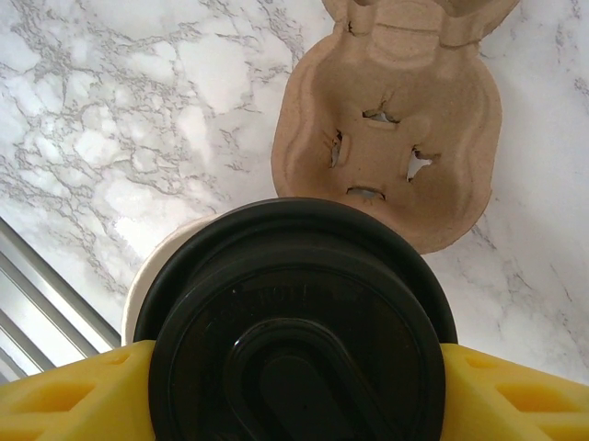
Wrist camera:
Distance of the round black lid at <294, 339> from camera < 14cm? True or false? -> True.
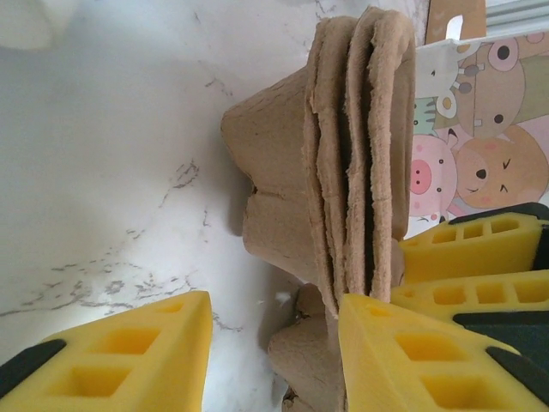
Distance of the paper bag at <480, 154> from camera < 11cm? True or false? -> False.
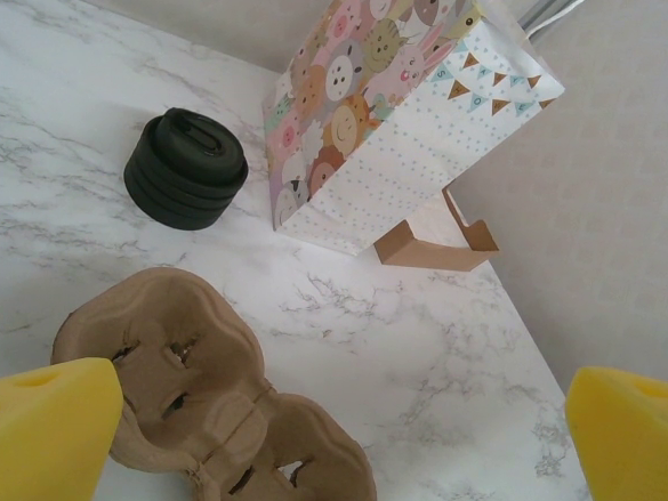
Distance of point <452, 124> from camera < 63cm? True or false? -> True.
